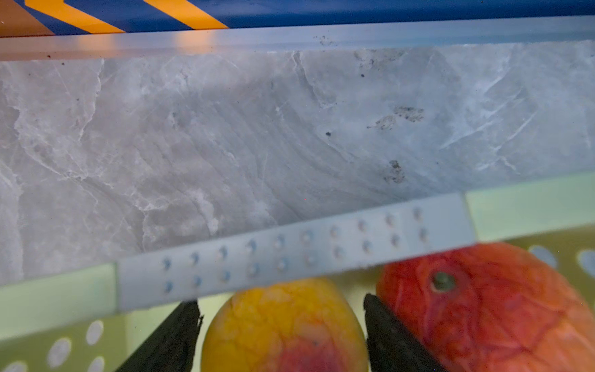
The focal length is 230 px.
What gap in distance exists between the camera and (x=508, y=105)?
0.148m

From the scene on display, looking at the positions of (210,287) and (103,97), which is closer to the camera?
(210,287)

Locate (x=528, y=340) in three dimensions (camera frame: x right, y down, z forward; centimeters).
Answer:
(6.4, 4.0, 7.0)

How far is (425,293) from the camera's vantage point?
0.283 ft

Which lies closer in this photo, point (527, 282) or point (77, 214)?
point (527, 282)

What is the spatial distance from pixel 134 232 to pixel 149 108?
73 millimetres

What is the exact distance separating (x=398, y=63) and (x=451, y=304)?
0.432ft

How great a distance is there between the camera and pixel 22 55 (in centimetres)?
14.5

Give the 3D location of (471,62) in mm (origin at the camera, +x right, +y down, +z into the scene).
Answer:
(111, -74, 152)

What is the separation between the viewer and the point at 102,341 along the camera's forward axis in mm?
102

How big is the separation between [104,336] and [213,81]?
0.141 meters

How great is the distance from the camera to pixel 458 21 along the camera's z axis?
0.576ft

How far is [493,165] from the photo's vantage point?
0.141 m

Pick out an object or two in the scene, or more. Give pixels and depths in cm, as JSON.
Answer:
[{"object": "green basket", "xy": [33, 307], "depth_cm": 4.7}, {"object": "yellow-red peach", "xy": [282, 332], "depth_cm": 7.5}]

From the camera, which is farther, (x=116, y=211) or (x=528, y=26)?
(x=528, y=26)

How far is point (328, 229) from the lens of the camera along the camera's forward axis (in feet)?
0.172

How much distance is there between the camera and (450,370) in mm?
72

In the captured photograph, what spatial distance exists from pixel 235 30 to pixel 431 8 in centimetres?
14.4
